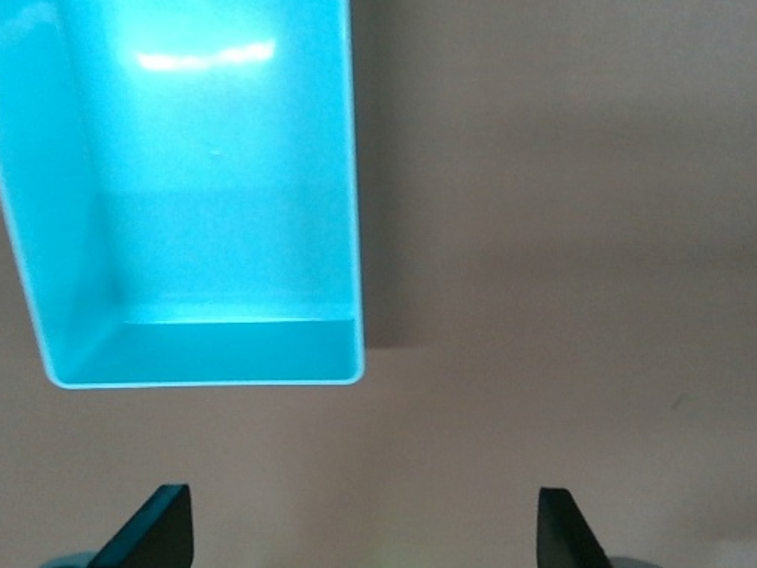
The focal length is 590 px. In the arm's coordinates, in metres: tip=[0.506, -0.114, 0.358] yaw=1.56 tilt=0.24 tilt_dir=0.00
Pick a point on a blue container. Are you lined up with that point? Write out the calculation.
Blue container: pixel (159, 71)
Spot straight below the gripper: (387, 235)
Offset right in the picture ~ -0.176 m
Offset up in the picture ~ 0.137 m
Picture right, in the arm's axes = (cos(yaw), sin(yaw)) = (cos(1.56), sin(1.56)) = (0.011, 1.000)
Picture up, in the arm's axes = (-sin(yaw), cos(yaw)) = (-1.000, 0.011)
Move = offset right * picture right + offset up * picture up = -0.176 * (0.011, 1.000) + 0.137 * (-1.000, 0.011) = (-0.139, -0.174) m
Goal = tip + move = (0.506, -0.114) + (-0.139, -0.174) = (0.367, -0.288) m
Length of the move = sqrt((-0.139)**2 + (-0.174)**2) = 0.223 m
Lined up (within 0.02 m)? 0.223 >= 0.02, so no
